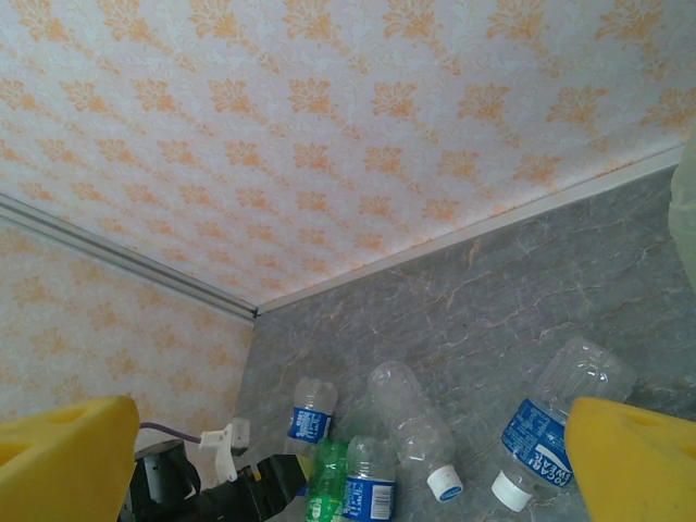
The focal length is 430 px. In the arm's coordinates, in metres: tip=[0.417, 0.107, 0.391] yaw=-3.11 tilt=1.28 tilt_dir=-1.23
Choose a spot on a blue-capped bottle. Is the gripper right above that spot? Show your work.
Blue-capped bottle: at (371, 468)
Spot straight below the gripper: below the picture
Gap right in the picture ≈ -0.292 m
Gap up in the picture ≈ 0.092 m
Picture right, in the arm's axes = (cos(yaw), sin(yaw)) = (cos(-3.11), sin(-3.11)) = (-1.000, -0.032)
Picture up, in the arm's axes = (-sin(yaw), cos(yaw)) = (0.032, -1.000)
Move = gap right × picture right + gap up × picture up = -0.292 × (-1.000, -0.032) + 0.092 × (0.032, -1.000) = (0.295, -0.083) m
Target = tip + move = (0.417, 0.107) + (0.295, -0.083) = (0.712, 0.024) m
Distance to move = √(0.295² + (-0.083)²) = 0.306 m
Lined up (within 0.02 m)? 0.306 ≥ 0.02, so no
